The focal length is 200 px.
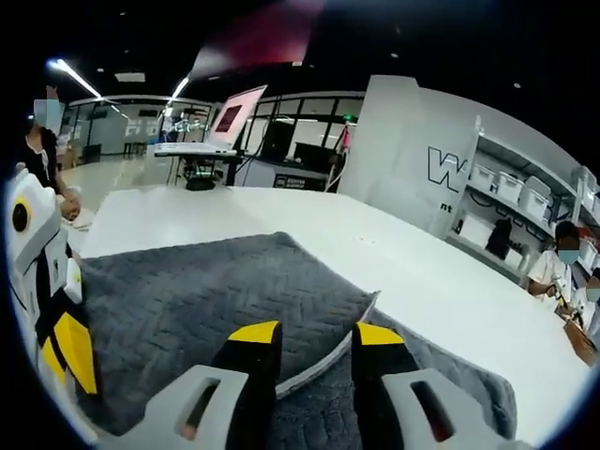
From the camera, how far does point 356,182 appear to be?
2.693 m

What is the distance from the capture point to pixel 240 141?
66.6 centimetres

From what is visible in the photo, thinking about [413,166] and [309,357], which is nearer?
[309,357]

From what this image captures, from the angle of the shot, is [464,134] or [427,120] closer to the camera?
[464,134]

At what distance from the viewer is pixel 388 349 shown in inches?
2.87

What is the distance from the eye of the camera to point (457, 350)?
17.9cm

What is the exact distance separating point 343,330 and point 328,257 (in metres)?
0.177

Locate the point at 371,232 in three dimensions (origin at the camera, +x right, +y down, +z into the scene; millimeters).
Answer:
(182, -3, 584)

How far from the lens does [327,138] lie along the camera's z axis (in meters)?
3.701

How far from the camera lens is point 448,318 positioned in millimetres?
248

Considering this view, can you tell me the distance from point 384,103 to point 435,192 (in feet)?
4.738

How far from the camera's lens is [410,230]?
0.800m

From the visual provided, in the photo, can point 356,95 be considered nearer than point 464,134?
No

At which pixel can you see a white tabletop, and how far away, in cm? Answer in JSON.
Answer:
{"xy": [395, 271], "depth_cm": 36.8}

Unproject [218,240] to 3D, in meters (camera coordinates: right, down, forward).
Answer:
(-0.150, 0.011, 0.296)

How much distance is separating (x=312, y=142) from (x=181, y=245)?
13.775ft

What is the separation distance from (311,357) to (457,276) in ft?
1.651

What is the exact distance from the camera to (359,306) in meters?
0.228
